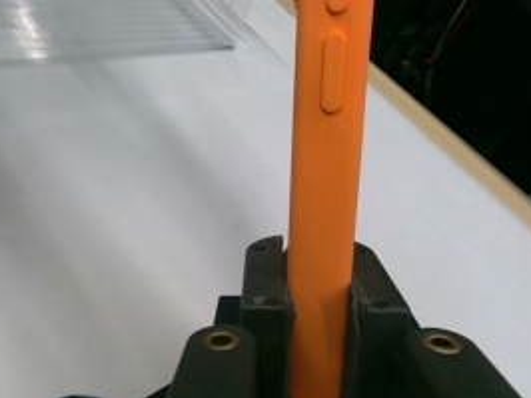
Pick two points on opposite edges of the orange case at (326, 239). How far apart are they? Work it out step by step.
Physical span ≈ 1.2 cm
Opposite edges: (289, 238), (353, 240)
Span in pixels = √((353 - 289)² + (240 - 238)²) = 64 px
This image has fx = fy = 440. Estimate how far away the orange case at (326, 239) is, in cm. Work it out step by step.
Distance = focal length × physical span / span in pixels = 440 × 1.2 / 64 = 8.2 cm
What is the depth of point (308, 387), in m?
0.085
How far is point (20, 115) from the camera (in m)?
0.231
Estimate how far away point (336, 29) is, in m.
0.070
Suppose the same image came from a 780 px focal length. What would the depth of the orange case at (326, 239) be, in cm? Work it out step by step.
Distance = focal length × physical span / span in pixels = 780 × 1.2 / 64 = 14.6 cm
